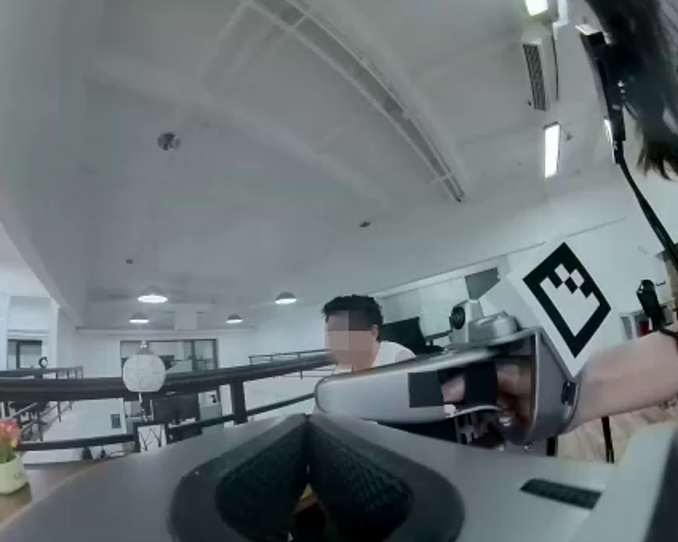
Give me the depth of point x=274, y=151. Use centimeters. 285.0 centimeters
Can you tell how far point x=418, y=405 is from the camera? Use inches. 4.6 inches
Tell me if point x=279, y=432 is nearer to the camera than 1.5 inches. No
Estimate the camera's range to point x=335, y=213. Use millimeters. 4205 millimeters
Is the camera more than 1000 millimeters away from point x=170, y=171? Yes
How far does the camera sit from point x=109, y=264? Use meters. 3.486 meters
